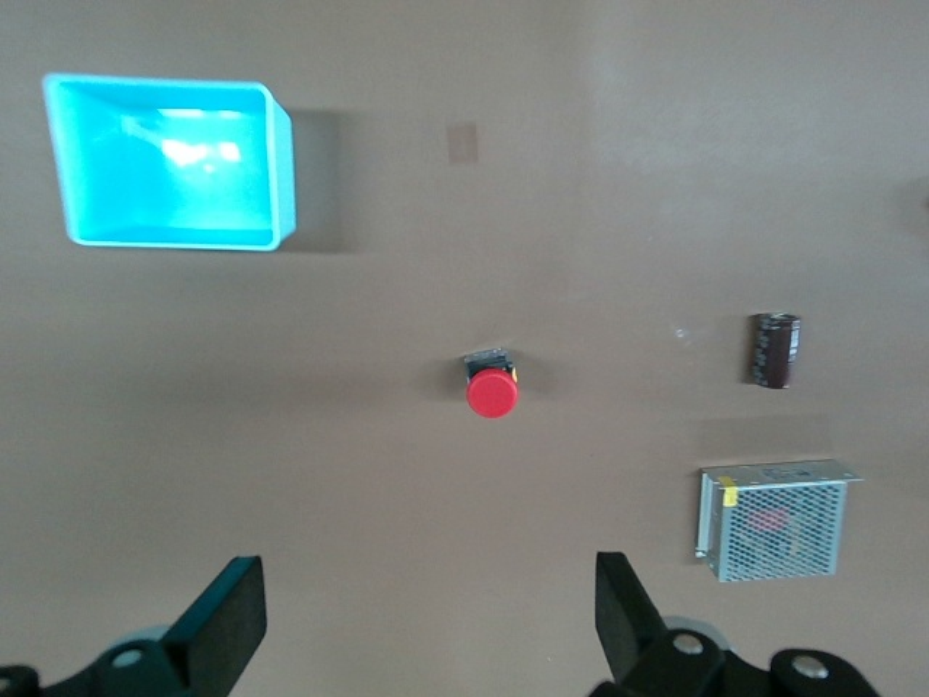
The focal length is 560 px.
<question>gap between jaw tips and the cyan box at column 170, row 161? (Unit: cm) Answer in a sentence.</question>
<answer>The distance from the fingertips to the cyan box at column 170, row 161 is 41.7 centimeters.</answer>
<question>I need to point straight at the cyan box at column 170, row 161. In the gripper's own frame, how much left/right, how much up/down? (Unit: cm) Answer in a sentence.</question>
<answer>The alignment correction needed for the cyan box at column 170, row 161 in the tool frame is 22.6 centimeters to the left and 19.0 centimeters up.</answer>
